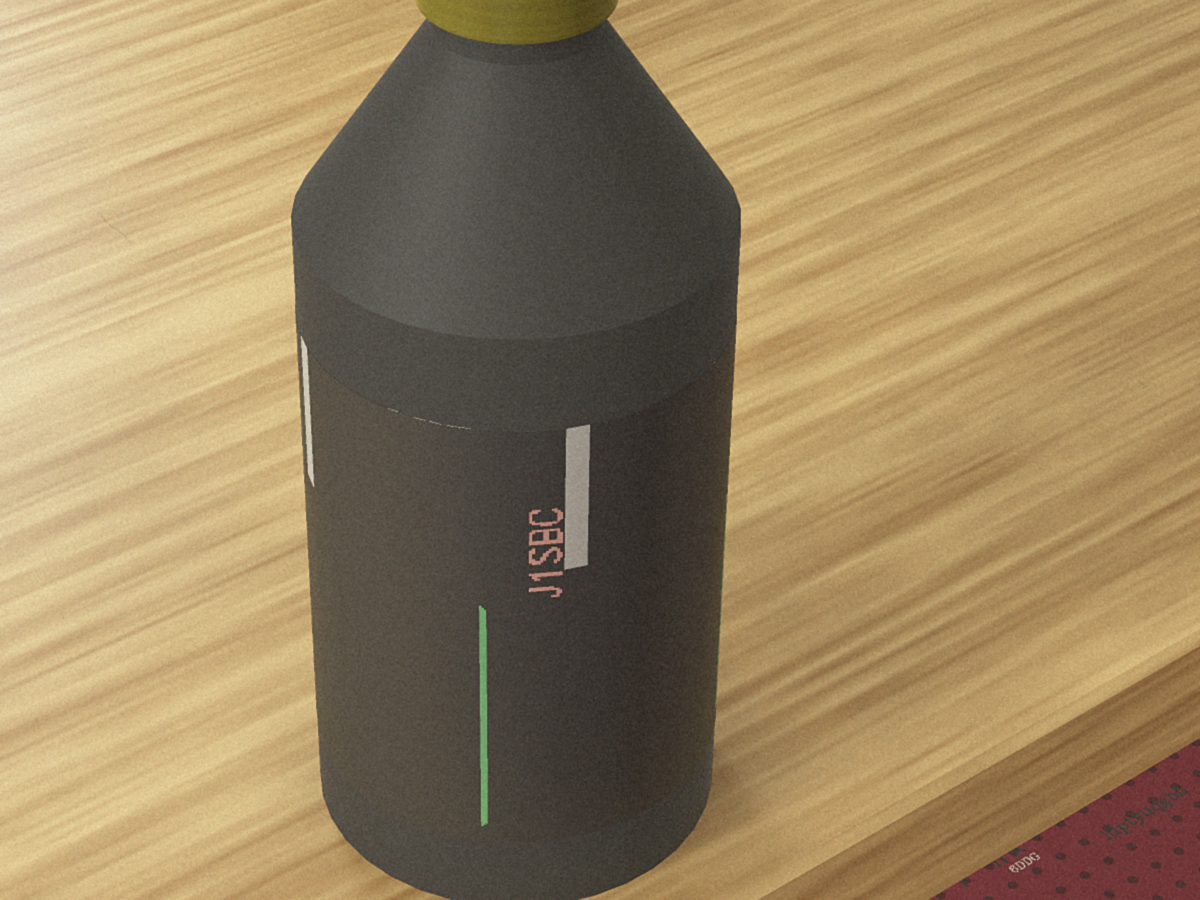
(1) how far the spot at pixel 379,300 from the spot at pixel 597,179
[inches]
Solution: 1.4 in
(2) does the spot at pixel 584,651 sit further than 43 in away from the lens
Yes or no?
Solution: no
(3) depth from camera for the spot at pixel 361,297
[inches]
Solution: 17.3 in
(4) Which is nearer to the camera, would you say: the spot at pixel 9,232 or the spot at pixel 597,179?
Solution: the spot at pixel 597,179
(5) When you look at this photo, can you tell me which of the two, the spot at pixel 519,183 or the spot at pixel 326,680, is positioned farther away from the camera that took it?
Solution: the spot at pixel 326,680
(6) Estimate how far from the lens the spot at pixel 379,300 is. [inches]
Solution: 17.2 in
